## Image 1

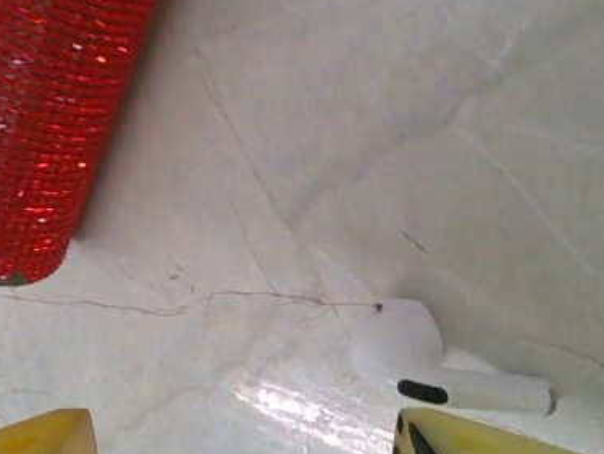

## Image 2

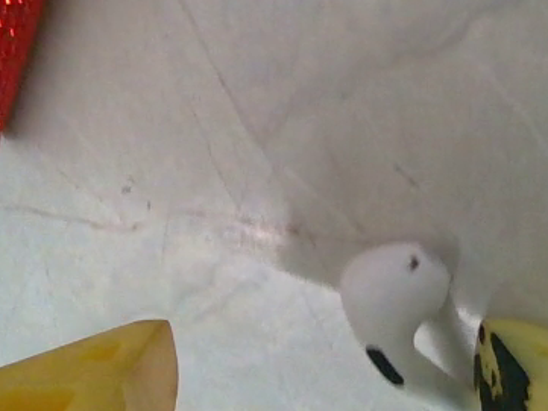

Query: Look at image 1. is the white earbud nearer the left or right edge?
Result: right
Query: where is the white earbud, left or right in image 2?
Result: right
